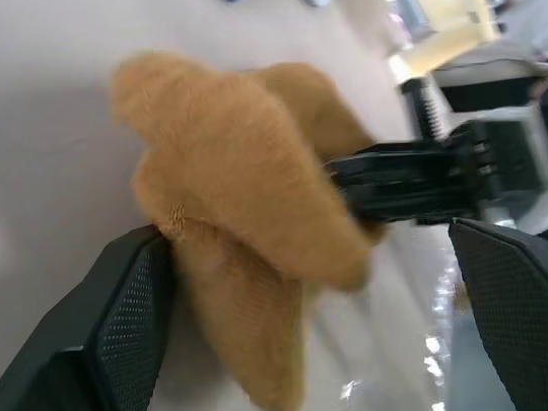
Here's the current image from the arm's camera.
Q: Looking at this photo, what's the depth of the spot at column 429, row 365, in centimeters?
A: 21.9 cm.
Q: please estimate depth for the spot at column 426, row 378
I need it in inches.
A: 8.3 in.
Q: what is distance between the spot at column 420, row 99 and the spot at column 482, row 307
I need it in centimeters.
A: 14.7 cm.
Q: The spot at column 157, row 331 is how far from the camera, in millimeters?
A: 79 mm.
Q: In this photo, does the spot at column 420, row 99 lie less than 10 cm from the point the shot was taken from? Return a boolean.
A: False
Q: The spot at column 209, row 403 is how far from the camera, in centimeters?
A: 9.5 cm.
